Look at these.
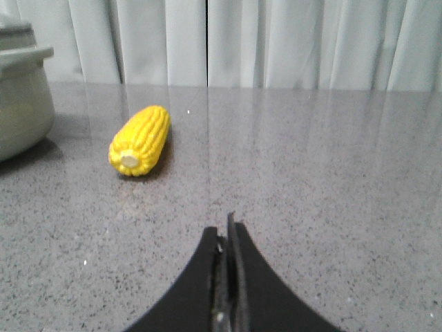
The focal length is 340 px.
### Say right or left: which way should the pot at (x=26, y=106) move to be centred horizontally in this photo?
right

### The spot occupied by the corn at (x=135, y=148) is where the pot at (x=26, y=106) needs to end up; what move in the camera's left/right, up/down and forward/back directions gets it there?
0.127 metres to the right / 0.046 metres down / 0.036 metres back

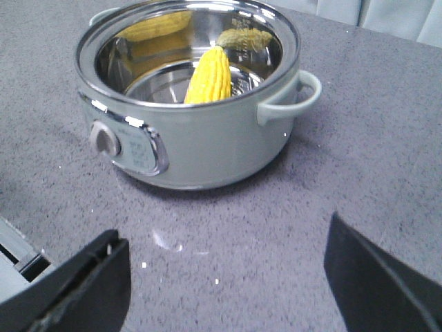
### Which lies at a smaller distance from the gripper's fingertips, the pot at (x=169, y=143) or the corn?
the pot

